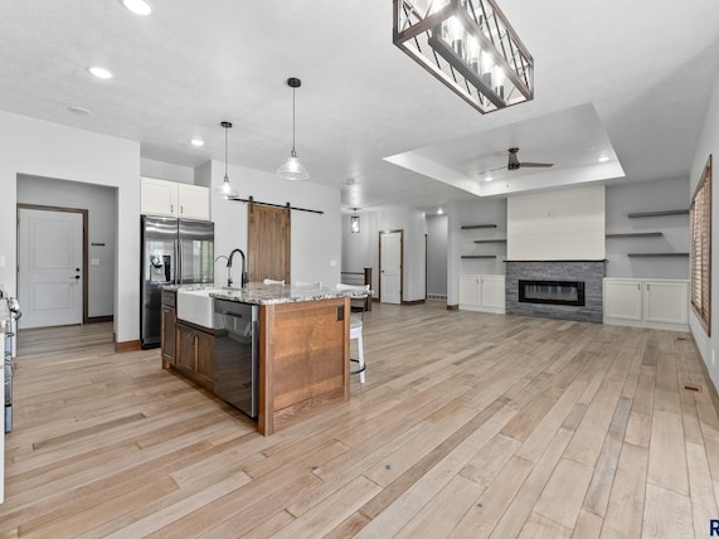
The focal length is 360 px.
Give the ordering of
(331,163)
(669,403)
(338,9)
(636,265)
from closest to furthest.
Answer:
1. (338,9)
2. (669,403)
3. (331,163)
4. (636,265)

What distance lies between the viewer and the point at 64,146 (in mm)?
4144

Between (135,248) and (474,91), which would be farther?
(135,248)

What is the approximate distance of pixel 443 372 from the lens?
3637 mm

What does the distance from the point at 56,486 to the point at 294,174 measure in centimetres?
255

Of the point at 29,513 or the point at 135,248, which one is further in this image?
the point at 135,248

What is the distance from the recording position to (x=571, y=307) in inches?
278

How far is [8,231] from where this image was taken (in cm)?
379

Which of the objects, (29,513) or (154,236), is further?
(154,236)

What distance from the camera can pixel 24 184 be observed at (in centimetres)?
574

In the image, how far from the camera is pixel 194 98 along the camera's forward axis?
11.4 ft

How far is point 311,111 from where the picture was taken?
3729 mm

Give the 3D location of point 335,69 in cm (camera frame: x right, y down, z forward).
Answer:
(-20, -164, 293)

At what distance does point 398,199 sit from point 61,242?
6.62m

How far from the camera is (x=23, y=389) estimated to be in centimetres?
311

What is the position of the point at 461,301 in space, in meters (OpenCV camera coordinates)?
(2.48, 0.78, 8.63)

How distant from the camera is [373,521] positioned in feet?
5.08

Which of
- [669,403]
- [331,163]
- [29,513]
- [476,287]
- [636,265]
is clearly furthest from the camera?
[476,287]

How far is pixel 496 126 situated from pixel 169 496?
176 inches

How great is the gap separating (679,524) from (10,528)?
9.34ft

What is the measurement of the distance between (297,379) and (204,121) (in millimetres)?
3129

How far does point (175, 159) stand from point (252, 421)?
4484 mm

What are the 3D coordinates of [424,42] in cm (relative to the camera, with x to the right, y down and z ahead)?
(45, -157, 246)
